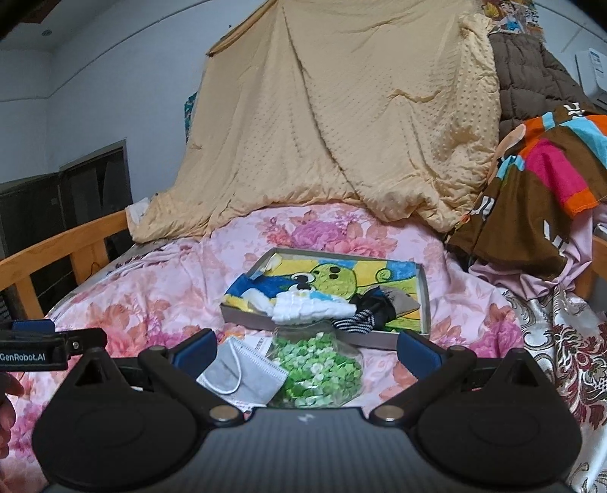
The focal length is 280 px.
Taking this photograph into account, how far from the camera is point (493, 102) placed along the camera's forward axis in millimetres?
501

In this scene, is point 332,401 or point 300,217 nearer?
point 332,401

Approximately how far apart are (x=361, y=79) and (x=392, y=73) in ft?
0.388

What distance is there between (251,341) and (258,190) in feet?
1.701

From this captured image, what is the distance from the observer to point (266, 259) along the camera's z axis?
64.1 centimetres

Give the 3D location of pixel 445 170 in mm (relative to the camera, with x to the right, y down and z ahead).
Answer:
(376, -249, 671)

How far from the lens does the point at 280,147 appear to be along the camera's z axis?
0.856m

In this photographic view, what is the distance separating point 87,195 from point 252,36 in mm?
1626

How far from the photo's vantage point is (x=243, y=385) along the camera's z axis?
0.281 metres

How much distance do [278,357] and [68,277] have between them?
2041 millimetres

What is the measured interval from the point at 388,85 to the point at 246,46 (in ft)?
2.178

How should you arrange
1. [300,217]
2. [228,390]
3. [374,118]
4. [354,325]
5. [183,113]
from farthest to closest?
[183,113], [374,118], [300,217], [354,325], [228,390]

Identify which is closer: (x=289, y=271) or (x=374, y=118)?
(x=289, y=271)

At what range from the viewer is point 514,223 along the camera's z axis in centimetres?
39.7

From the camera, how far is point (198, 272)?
60.7 centimetres

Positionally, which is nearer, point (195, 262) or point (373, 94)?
point (195, 262)

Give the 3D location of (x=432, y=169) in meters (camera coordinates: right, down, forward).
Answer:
(0.359, -0.268, 0.721)

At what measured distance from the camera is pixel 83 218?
1660 millimetres

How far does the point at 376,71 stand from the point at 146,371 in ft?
3.614

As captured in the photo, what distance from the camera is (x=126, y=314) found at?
0.424 m

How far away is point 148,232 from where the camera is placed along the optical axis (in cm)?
71.3

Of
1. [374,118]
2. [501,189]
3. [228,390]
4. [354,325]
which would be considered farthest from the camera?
[374,118]

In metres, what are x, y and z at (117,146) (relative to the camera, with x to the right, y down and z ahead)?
(-1.155, -0.704, 1.321)
